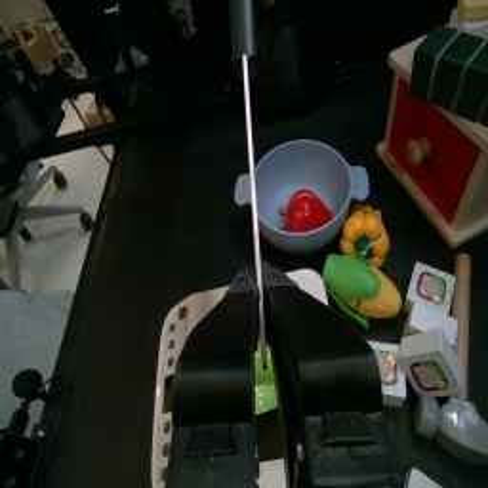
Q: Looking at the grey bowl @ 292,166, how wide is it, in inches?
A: about 5 in
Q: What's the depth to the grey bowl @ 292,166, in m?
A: about 0.39 m
